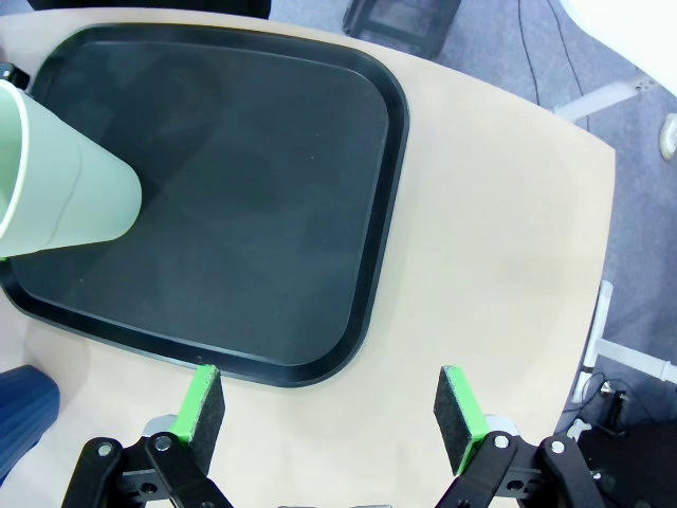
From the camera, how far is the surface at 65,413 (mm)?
Seen from the camera, the surface at 65,413 lies at a depth of 278 mm.
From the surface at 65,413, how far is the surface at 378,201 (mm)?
The real-world distance between the surface at 65,413 and the surface at 378,201 is approximately 348 mm.
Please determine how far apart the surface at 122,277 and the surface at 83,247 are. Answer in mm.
The surface at 122,277 and the surface at 83,247 are 46 mm apart.
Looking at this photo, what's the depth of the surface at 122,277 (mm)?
The range from the camera to the surface at 122,277 is 275 mm.
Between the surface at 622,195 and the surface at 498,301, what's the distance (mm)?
Taking depth into account, the surface at 622,195 and the surface at 498,301 are 1427 mm apart.
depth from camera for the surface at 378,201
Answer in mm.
The depth at the surface at 378,201 is 287 mm.
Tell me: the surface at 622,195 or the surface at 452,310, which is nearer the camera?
For the surface at 622,195 versus the surface at 452,310, closer to the camera is the surface at 452,310.
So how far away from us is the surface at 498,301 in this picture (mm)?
The distance from the camera to the surface at 498,301 comes out to 311 mm.
